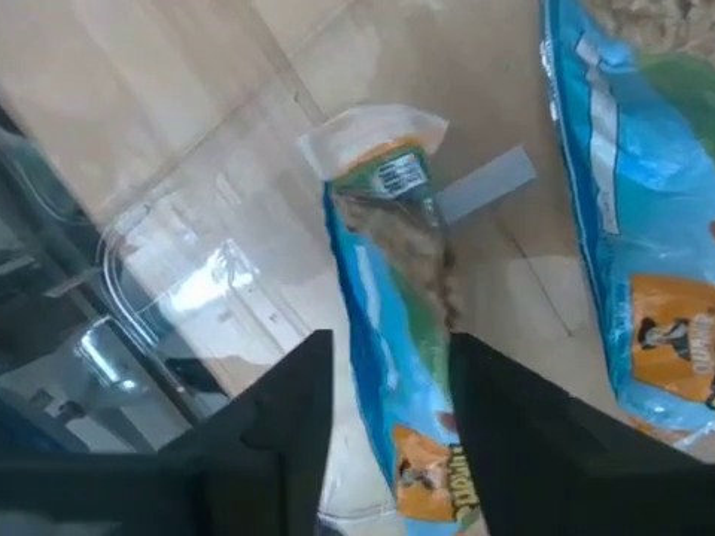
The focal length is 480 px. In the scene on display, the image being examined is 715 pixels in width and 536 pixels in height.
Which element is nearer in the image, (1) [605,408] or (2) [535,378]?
(2) [535,378]

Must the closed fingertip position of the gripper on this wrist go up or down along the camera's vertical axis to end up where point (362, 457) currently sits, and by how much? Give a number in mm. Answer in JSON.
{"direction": "down", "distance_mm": 51}

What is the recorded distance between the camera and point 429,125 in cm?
11.6

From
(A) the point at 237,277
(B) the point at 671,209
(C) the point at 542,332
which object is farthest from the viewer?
(A) the point at 237,277

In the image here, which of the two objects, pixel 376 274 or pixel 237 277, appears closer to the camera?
pixel 376 274

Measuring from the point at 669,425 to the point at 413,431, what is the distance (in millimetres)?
58

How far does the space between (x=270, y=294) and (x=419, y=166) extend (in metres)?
0.07

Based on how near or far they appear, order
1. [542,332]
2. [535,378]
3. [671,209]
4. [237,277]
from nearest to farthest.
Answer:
[535,378] → [671,209] → [542,332] → [237,277]

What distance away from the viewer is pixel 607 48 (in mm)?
92

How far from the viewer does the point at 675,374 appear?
0.349ft

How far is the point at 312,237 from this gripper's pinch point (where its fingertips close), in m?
0.05

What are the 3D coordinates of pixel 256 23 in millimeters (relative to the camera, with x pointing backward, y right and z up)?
(-125, -26, 64)

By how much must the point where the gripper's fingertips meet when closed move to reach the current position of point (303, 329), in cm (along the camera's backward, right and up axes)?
(-5.1, -2.6, -0.3)

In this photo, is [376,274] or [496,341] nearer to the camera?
[376,274]

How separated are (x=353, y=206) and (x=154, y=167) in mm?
82

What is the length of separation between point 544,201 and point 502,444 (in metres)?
0.07

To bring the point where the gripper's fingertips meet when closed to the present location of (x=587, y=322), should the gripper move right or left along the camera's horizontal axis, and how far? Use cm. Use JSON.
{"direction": "right", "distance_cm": 5.3}

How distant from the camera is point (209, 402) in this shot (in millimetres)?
179

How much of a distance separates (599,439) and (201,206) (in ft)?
0.42

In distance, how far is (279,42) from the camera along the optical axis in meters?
0.12

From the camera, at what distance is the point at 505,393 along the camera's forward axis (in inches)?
2.78

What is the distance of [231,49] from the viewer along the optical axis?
0.13m

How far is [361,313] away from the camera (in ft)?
0.36

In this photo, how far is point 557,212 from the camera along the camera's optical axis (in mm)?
120

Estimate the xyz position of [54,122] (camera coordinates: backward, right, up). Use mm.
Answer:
(-156, -101, 49)

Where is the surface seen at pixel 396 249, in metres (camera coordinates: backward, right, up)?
(-0.105, 0.008, 0.004)

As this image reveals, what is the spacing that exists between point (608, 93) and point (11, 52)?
6.86 inches
